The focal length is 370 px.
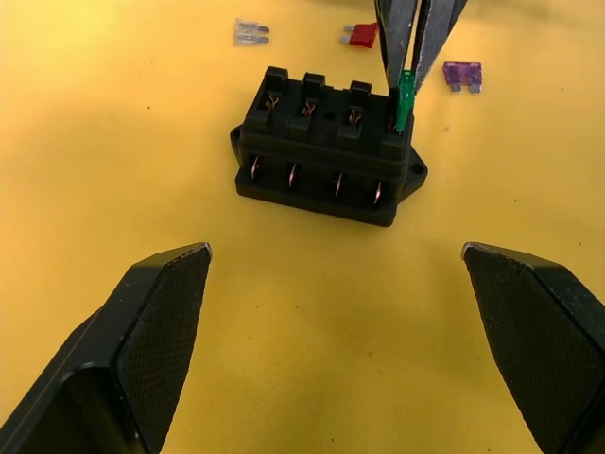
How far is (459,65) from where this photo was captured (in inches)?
7.69

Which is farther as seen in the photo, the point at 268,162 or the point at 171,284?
the point at 268,162

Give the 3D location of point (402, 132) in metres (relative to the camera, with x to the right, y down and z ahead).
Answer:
(0.034, -0.032, 0.134)

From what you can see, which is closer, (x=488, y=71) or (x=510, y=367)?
(x=510, y=367)

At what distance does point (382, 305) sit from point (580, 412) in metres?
0.075

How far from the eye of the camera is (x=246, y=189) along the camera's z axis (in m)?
0.151

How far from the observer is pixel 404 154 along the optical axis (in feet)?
0.434

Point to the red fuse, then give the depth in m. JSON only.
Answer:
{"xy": [361, 35], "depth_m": 0.208}

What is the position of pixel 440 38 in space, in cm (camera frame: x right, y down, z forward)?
(4.5, -6.2, 12.5)

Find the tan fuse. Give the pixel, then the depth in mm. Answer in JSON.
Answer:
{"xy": [250, 32], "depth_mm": 212}

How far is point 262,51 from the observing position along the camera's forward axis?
0.209m

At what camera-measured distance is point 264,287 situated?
0.453ft

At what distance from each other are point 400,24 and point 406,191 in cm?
6.1

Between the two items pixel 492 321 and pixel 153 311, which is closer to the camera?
pixel 153 311

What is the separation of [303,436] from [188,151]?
0.412 ft

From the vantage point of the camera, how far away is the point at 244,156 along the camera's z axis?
14.6 cm

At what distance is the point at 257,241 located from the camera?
0.150 m

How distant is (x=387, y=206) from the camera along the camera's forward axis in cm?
14.2

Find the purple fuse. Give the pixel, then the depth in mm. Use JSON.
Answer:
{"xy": [462, 75], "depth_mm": 193}

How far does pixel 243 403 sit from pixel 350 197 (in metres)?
0.081
